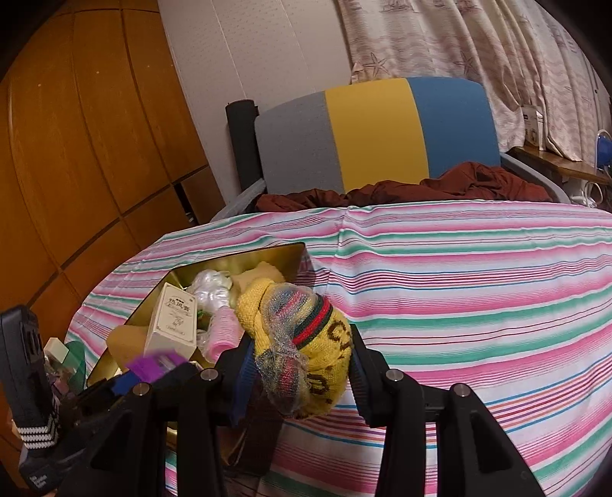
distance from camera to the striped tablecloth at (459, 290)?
23.2 centimetres
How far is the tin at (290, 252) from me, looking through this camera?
32.2 centimetres
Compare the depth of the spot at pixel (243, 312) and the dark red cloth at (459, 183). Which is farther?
The dark red cloth at (459, 183)
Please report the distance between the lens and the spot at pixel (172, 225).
110.3 centimetres
